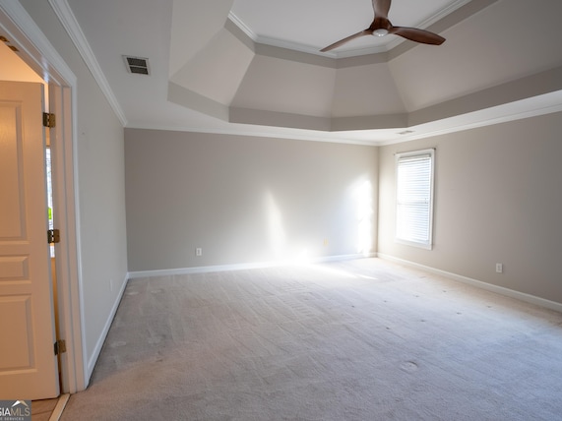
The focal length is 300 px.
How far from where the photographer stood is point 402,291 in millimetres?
4309

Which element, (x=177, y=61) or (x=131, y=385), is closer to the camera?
(x=131, y=385)

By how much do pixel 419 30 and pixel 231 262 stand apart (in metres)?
4.27

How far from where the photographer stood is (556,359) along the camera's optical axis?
2560 millimetres

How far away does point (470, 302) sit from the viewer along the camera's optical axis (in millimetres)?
3895

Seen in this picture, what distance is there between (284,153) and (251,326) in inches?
132

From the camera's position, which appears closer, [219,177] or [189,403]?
[189,403]

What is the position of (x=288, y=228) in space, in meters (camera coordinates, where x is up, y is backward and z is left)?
(-0.35, -5.76, -0.15)

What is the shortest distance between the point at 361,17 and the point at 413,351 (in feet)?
11.5

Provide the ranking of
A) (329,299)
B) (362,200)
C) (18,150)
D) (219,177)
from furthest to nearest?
1. (362,200)
2. (219,177)
3. (329,299)
4. (18,150)

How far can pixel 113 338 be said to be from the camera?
2.91 m

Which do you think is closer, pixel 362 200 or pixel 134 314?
pixel 134 314

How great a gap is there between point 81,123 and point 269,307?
2.72 m

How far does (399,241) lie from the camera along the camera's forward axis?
19.5 ft

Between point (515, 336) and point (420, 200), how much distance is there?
2.88m

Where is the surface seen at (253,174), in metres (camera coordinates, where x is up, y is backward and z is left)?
(0.64, -5.42, 0.49)

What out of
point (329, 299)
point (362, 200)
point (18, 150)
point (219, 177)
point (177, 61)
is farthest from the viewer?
point (362, 200)

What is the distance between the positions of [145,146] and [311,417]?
173 inches

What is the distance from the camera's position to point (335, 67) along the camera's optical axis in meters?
4.42

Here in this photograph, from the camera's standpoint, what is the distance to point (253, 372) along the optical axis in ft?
7.84

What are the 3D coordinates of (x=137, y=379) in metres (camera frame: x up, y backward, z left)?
(-1.28, -2.30, 1.09)

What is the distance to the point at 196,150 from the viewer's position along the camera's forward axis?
199 inches

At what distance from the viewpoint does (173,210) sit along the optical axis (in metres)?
4.98
